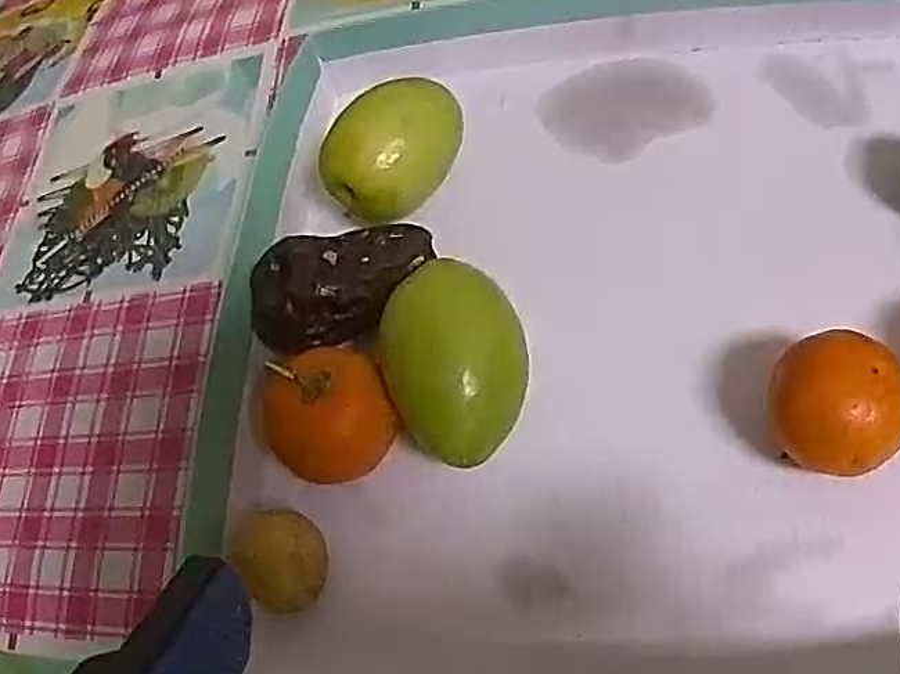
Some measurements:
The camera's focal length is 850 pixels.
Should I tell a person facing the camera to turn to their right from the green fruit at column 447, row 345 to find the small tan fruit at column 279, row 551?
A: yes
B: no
A
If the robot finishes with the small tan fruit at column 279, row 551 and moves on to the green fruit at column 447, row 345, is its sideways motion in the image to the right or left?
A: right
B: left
A
